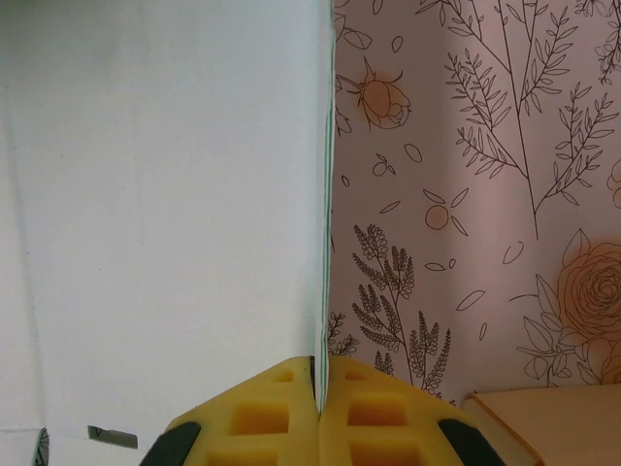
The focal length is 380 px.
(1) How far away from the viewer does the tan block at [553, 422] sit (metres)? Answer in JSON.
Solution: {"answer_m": 0.127}
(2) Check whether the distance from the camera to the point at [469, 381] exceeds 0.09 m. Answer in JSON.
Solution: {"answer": true}
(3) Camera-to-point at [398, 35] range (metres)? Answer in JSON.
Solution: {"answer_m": 0.137}
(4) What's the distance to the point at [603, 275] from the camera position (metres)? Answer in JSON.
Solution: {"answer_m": 0.150}
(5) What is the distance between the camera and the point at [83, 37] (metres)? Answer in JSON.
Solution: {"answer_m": 0.125}
